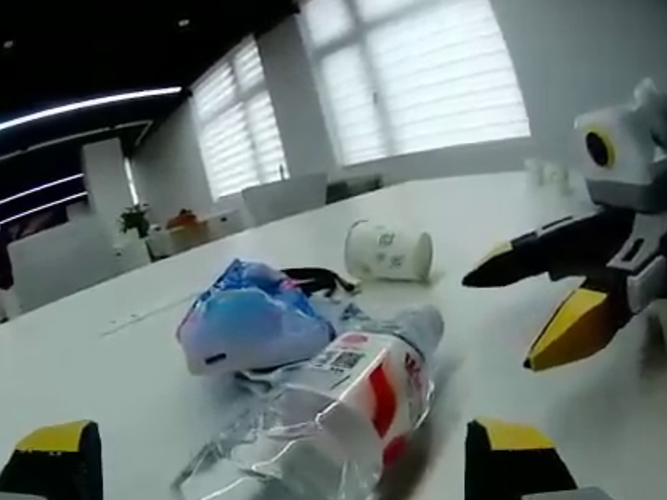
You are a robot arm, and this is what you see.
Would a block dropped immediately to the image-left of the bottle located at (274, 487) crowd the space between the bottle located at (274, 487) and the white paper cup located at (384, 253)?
no

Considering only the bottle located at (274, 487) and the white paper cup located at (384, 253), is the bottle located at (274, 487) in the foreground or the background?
the foreground

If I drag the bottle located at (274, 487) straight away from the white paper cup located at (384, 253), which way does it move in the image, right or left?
left

